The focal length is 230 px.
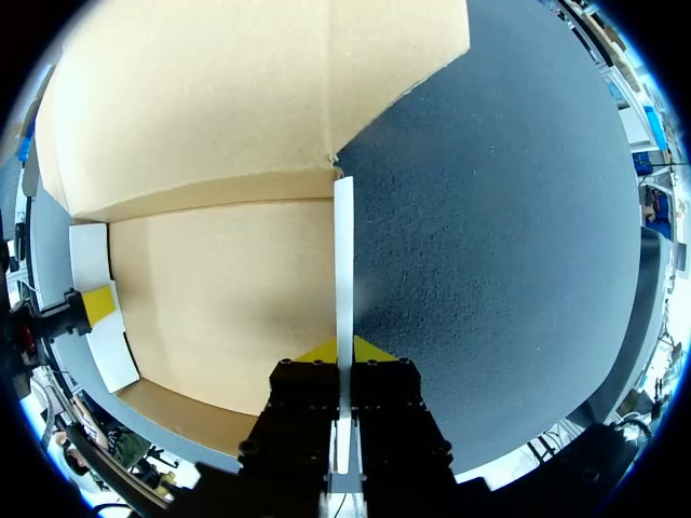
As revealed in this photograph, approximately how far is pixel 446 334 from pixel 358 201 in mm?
84

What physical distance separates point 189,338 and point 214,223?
0.072 meters

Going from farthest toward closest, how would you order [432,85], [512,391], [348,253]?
1. [512,391]
2. [432,85]
3. [348,253]

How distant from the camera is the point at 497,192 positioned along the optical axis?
0.102 meters

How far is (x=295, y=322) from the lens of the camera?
0.347ft

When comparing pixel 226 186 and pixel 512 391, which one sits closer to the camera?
pixel 226 186

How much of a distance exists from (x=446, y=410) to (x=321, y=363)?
111mm

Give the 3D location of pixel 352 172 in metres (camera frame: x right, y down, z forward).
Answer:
(0.002, -0.041, 0.101)

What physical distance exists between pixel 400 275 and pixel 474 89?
0.409 feet

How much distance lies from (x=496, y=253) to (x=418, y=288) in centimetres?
5.0

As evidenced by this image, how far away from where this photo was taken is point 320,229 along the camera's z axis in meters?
0.101

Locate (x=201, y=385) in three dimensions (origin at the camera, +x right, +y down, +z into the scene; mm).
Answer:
(-98, 85, 111)

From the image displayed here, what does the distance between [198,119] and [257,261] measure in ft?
0.308

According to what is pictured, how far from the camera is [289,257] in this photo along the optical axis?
0.334ft

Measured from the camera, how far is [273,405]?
0.193 feet

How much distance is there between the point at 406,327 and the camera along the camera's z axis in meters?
0.111

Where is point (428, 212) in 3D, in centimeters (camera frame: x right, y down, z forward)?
(3.9, -2.3, 10.4)

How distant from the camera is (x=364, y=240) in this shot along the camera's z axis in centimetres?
10.5

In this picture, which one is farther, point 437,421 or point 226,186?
point 437,421

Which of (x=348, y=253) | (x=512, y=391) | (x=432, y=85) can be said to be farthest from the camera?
(x=512, y=391)

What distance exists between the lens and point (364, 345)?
0.288 ft

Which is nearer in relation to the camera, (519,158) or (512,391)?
(519,158)

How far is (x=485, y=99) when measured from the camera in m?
0.094
